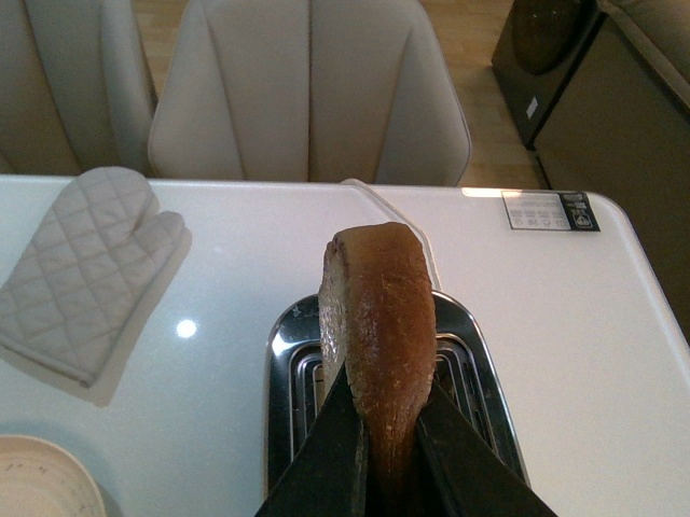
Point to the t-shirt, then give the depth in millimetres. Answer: Not found.
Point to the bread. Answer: (x=377, y=307)
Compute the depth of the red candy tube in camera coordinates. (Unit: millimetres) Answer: Can't see any red candy tube.
